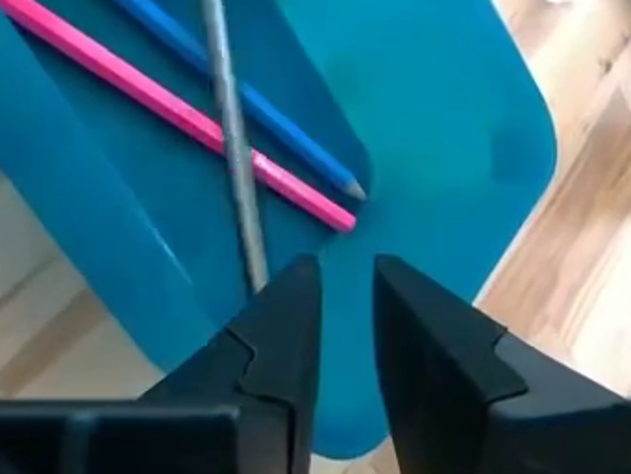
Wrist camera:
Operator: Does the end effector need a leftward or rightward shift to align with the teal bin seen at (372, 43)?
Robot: right
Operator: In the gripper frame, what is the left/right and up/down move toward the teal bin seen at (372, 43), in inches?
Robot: 0.6 right, 1.2 up
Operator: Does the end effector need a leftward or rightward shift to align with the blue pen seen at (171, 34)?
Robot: left
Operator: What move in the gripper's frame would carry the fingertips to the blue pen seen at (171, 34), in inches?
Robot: 2.0 left, 1.4 up, 3.5 forward
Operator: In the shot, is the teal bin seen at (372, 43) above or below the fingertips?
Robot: above
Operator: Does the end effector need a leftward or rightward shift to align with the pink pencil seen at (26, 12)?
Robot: left
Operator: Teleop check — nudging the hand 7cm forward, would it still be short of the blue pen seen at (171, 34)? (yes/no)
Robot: yes
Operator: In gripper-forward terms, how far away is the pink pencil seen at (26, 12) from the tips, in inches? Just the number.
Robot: 2.5
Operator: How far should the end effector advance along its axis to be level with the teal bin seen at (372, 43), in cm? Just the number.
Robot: 11.3
